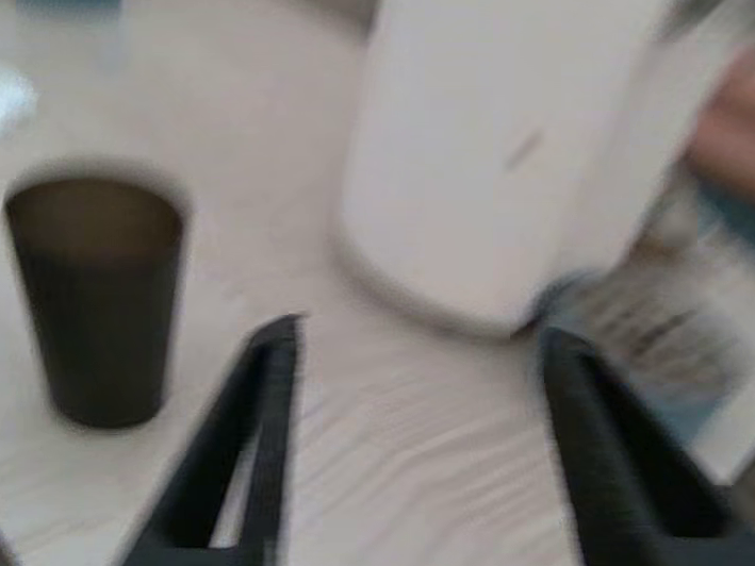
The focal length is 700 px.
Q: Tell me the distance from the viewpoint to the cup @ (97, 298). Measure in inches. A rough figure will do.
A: 12 inches.
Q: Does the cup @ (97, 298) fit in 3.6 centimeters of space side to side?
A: No.
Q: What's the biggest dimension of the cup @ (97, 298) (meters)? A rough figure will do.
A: 0.13 meters.
